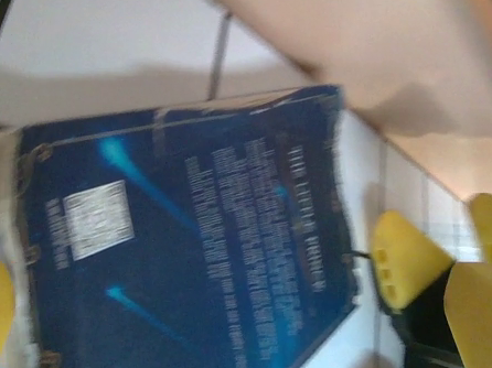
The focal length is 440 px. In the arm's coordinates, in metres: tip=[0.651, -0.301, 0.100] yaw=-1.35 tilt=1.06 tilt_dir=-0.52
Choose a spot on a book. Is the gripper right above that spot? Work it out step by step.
Book: pixel (191, 244)
Going straight down, the gripper lands at: (67, 266)
Error right in the image ≈ 0.053 m
Error up in the image ≈ 0.005 m
Image right, in the arm's axes = (cos(yaw), sin(yaw)) = (cos(-1.35), sin(-1.35)) = (0.219, -0.976)
Image up, in the arm's axes = (-sin(yaw), cos(yaw)) = (0.976, 0.219)
Move = error right × image right + error up × image up = 0.053 × (0.219, -0.976) + 0.005 × (0.976, 0.219) = (0.016, -0.051) m
Target = tip + move = (0.651, -0.301) + (0.016, -0.051) = (0.667, -0.352) m
Length of the move = √(0.016² + (-0.051)²) = 0.053 m
Lined up (within 0.02 m)? 0.053 ≥ 0.02, so no
